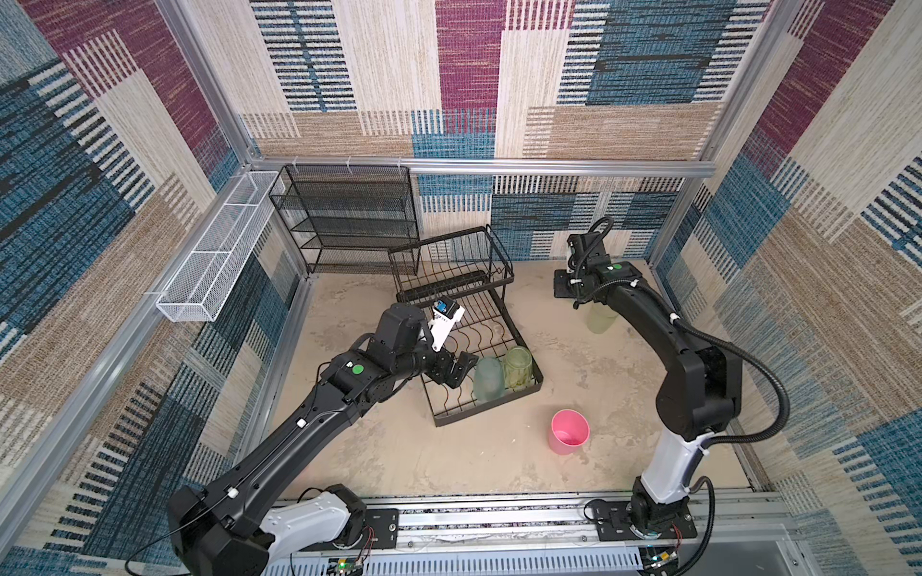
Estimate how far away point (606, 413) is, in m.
0.908
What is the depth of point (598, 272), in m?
0.668
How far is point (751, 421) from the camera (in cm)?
86.0
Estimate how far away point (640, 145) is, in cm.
96.4
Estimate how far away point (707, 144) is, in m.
0.945
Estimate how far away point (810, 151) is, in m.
0.691
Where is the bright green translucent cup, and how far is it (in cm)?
(518, 359), 89.1 cm
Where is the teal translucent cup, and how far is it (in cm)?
(489, 378), 83.2 cm
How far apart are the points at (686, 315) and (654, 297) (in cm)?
62.4
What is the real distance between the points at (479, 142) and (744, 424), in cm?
96.1
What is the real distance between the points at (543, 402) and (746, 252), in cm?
60.0
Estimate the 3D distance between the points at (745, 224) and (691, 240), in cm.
20.8
